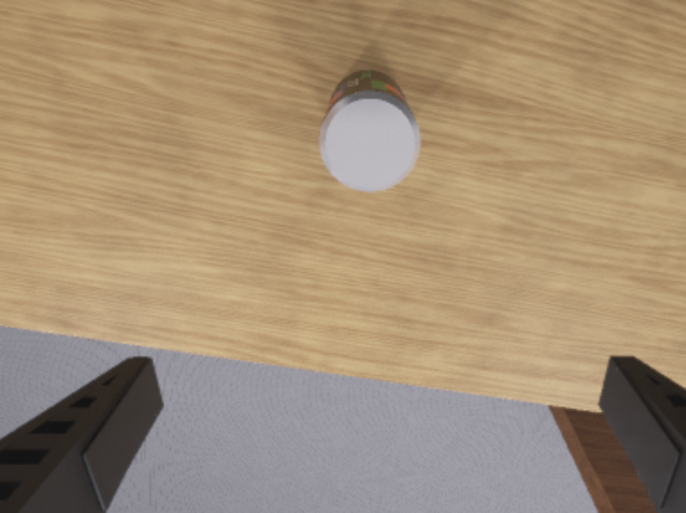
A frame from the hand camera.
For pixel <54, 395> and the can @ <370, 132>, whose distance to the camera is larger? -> pixel <54, 395>
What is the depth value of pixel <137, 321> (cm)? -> roughly 53.1 centimetres
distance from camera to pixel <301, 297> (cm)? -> roughly 51.1 centimetres
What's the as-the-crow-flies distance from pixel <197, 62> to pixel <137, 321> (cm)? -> roughly 27.7 centimetres
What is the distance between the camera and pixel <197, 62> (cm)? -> roughly 40.8 centimetres
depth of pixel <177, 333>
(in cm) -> roughly 53.7 centimetres
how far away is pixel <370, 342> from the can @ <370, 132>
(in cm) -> roughly 28.8 centimetres
